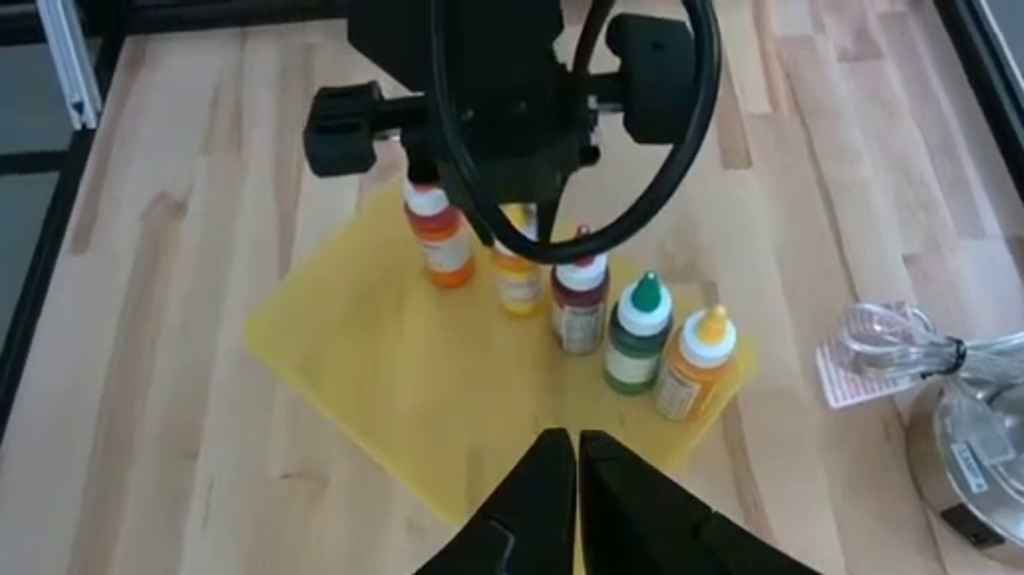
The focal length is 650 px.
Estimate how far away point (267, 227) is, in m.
0.494
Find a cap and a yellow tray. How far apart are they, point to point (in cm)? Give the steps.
Cap: pixel (643, 315), depth ≈ 33.7 cm
Yellow tray: pixel (440, 377), depth ≈ 43.5 cm
Difference in the image plane ≈ 12.3 cm
Depth difference = 43.5 − 33.7 = 9.8 cm
Straight-line distance = √(difference in the image plane² + depth difference²) = √(12.3² + 9.8²) = 15.7 cm
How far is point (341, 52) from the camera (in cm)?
56.6
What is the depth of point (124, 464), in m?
0.422
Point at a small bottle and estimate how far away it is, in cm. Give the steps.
Pixel: (692, 369)
Opposite edges: (670, 348), (720, 377)
Apparent size = √((720 − 670)² + (377 − 348)²) = 58 px
True size ≈ 3.0 cm
Distance from the camera = focal length × true size ÷ apparent size = 650 × 3.0 ÷ 58 = 33.6 cm
